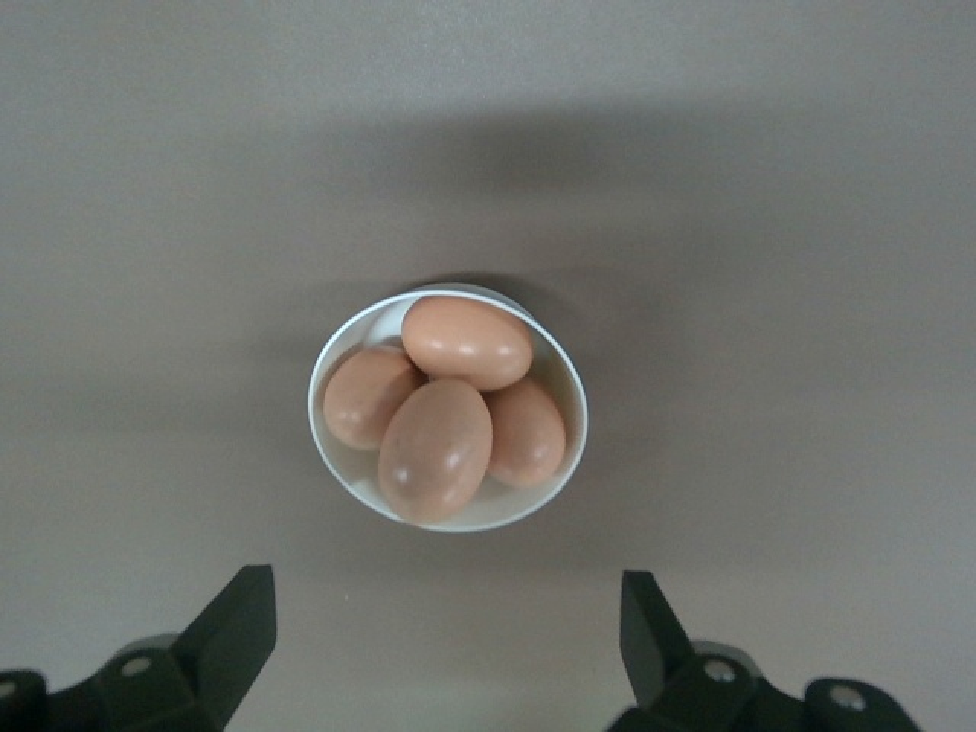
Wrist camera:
Input: Based on the photo, is the smooth tan-brown egg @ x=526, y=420 narrow enough to grip with fingers that open to 5 cm? Return a boolean.
Output: True
Input: Work out the camera-relative left/right, up/down and forward/back move that takes the smooth tan-brown egg @ x=526, y=420 to the spot where the bowl @ x=496, y=507 is. No need to be exact.
Output: 1 cm to the left, then 4 cm down, then 2 cm forward.
